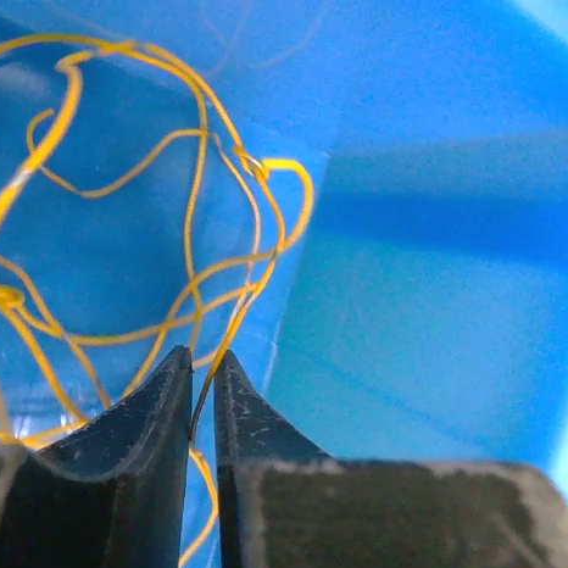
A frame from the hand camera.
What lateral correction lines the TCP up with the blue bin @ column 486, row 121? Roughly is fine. Approximately 7 cm to the right.
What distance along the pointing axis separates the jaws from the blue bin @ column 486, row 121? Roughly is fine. Approx. 3 cm.
